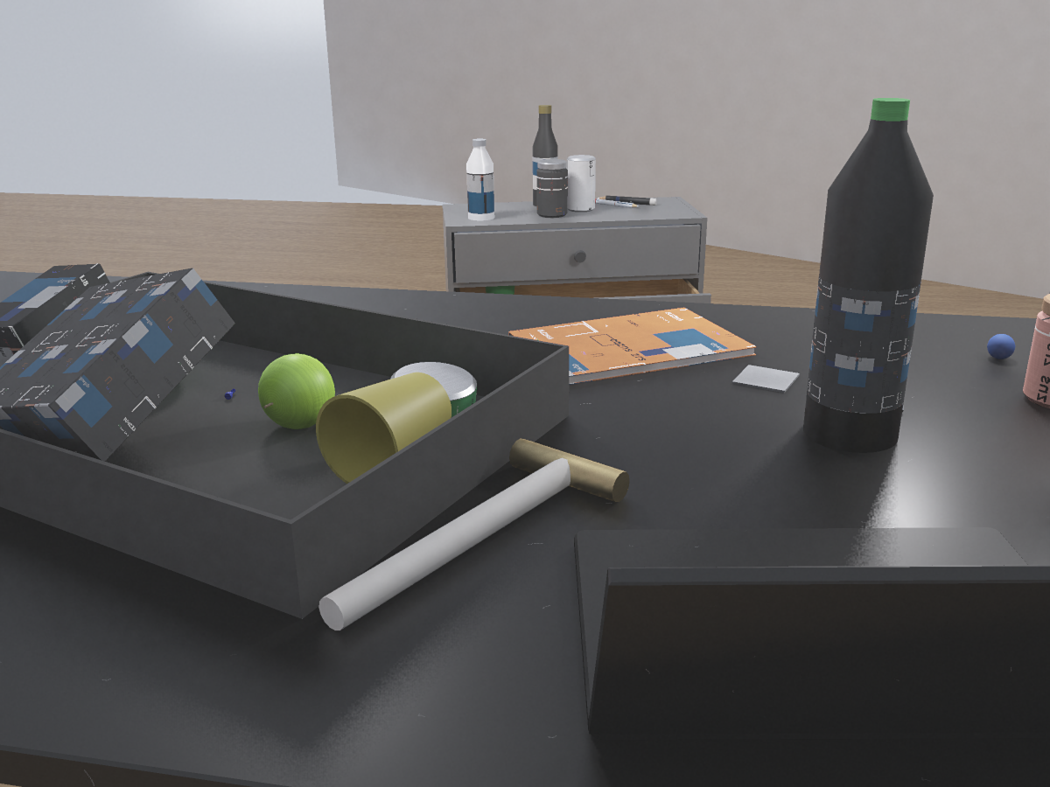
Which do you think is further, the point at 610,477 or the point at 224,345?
the point at 224,345

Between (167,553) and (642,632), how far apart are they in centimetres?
43.6

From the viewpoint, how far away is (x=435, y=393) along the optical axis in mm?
885

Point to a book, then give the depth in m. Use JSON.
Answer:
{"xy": [640, 344], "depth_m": 1.174}

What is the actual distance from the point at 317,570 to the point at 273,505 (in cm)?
15.7

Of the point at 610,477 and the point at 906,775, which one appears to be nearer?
the point at 906,775

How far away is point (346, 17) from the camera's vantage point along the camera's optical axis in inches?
225.44

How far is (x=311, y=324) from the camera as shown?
3.733 ft

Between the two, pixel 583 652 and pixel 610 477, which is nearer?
pixel 583 652

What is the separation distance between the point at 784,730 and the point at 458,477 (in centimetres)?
36.2

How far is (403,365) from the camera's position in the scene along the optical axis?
108.9 cm

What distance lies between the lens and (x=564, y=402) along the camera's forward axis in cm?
99.3

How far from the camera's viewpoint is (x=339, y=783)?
54.4 centimetres

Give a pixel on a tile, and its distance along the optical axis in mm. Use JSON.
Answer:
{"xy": [766, 379], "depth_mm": 1086}

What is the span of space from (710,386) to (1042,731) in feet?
1.823

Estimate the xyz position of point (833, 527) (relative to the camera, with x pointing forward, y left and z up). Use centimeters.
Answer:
(79.3, -24.7, -10.7)

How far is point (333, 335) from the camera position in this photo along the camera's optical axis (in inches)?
44.34

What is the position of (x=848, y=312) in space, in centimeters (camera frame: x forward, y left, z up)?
(87.7, -28.6, 7.2)

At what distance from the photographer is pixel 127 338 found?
2.727 feet
